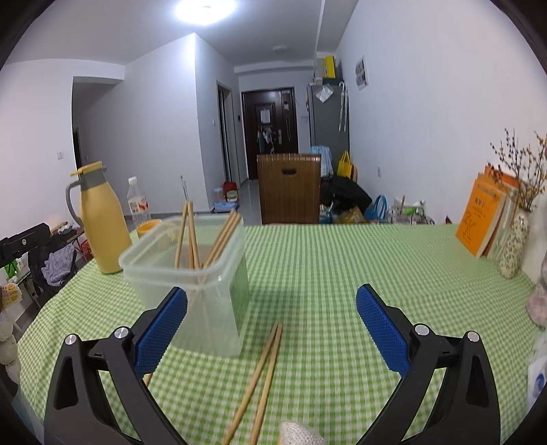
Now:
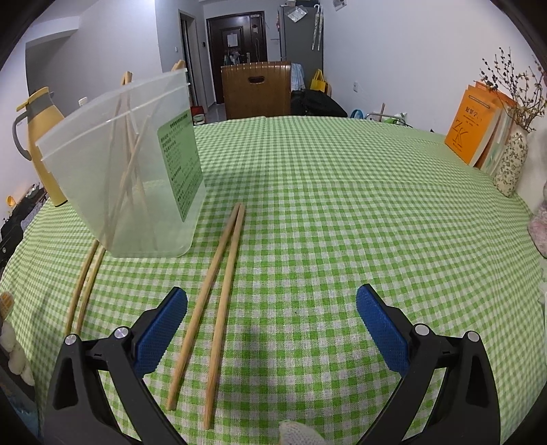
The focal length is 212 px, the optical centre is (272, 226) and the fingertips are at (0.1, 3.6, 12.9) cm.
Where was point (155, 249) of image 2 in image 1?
[214, 349]
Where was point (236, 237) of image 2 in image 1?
[275, 349]
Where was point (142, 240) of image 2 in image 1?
[202, 338]
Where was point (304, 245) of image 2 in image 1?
[327, 358]
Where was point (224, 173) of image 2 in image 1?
[265, 290]
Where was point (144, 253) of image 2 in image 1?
[203, 350]
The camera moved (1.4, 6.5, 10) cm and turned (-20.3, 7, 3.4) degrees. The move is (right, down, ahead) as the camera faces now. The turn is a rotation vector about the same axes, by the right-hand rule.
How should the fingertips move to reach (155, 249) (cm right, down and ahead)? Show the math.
In image 1: (214, 349)
Lens distortion: too large to triangulate
Depth ~ 20.5 cm
Right of the camera ~ -12.7 cm
Down from the camera ~ 2.5 cm
From the fingertips = (right, down, depth) - fingertips = (-12.7, 2.5, 20.5) - (0.1, 3.6, 12.9) = (-12.8, -1.1, 7.6) cm
Would the fingertips close on that exact spot? no
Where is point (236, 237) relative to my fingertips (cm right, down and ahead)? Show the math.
In image 1: (275, 349)
Lens distortion: too large to triangulate
Depth ~ 22.5 cm
Right of the camera = (x - centre x) * depth / focal length = (236 - 272) * 22.5 / 212 = -3.8 cm
Down from the camera = (y - centre y) * depth / focal length = (237 - 226) * 22.5 / 212 = 1.2 cm
From the fingertips = (right, down, depth) - fingertips = (-3.8, 1.2, 22.5) - (0.1, 3.6, 12.9) = (-3.9, -2.4, 9.6) cm
Would the fingertips close on that exact spot? no
